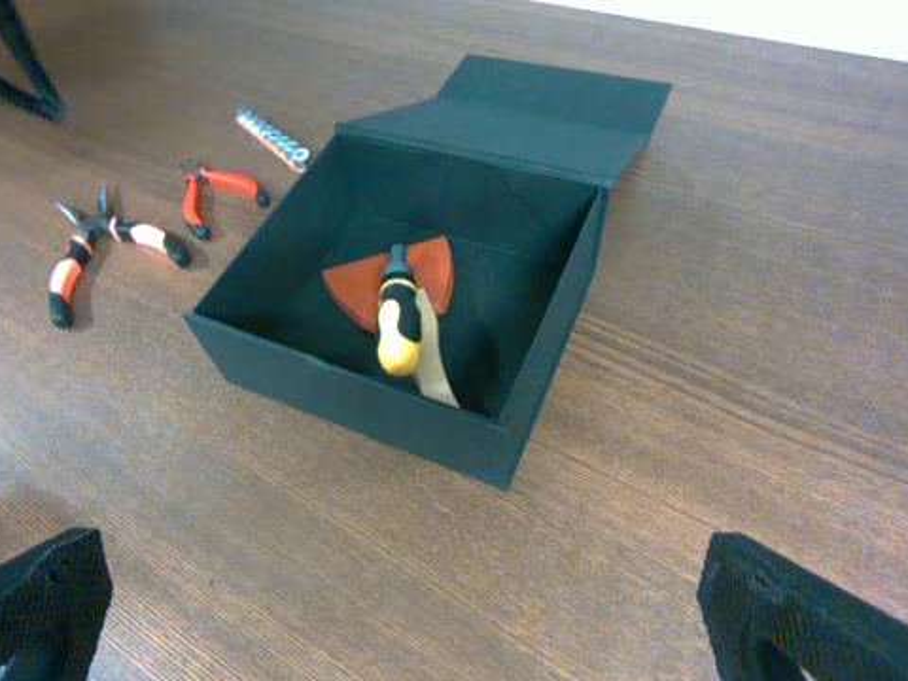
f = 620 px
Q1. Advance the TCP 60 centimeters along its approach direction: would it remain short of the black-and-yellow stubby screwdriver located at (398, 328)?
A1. no

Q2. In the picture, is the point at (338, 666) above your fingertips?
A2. no

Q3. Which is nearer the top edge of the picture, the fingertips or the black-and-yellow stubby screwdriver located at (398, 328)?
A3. the black-and-yellow stubby screwdriver located at (398, 328)

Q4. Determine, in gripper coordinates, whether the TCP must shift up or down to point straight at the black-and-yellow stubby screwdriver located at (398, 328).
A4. down

